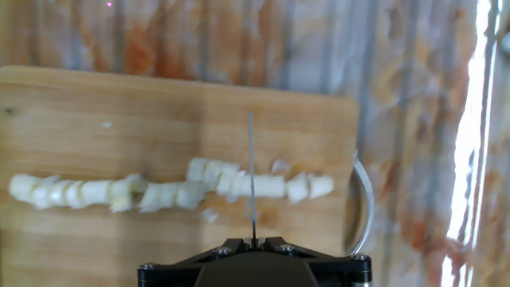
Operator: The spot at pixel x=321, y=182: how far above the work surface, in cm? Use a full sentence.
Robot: The spot at pixel x=321, y=182 is 2.7 centimetres above the work surface.
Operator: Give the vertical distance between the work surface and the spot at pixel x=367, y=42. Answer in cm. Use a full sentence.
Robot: Relative to the work surface, the height of the spot at pixel x=367, y=42 is 0.0 centimetres.
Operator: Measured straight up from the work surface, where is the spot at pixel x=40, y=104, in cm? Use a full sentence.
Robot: The spot at pixel x=40, y=104 is 1.8 centimetres above the work surface.
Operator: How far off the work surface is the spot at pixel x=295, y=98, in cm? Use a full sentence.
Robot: Relative to the work surface, the height of the spot at pixel x=295, y=98 is 1.6 centimetres.
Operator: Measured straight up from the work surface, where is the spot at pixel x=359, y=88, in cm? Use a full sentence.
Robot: The spot at pixel x=359, y=88 is 0.0 centimetres above the work surface.
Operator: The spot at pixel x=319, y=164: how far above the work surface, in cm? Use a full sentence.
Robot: Measured up from the work surface, the spot at pixel x=319, y=164 is at 1.7 centimetres.
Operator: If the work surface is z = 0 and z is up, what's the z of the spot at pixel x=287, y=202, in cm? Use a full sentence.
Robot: Relative to the work surface, the height of the spot at pixel x=287, y=202 is 1.8 centimetres.
